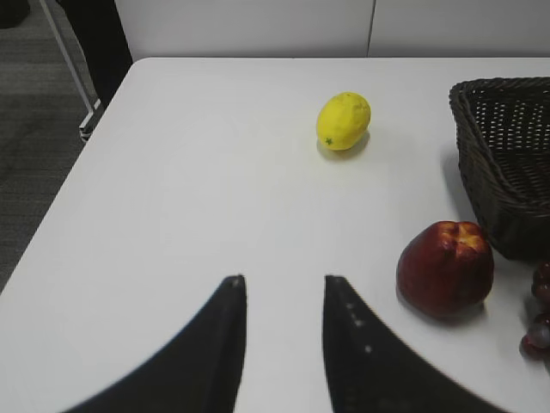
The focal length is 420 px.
Locate the red apple with one point. If it isn't there, say NOT_FOUND.
Answer:
column 446, row 268
